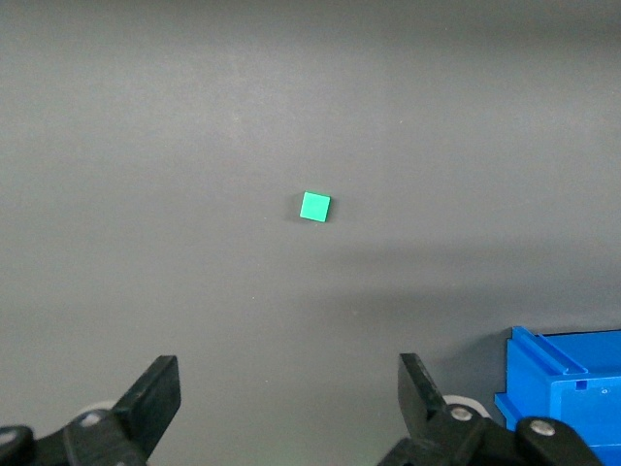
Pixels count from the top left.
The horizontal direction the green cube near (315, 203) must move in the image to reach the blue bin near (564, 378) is right.
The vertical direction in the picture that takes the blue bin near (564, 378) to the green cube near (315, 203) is up.
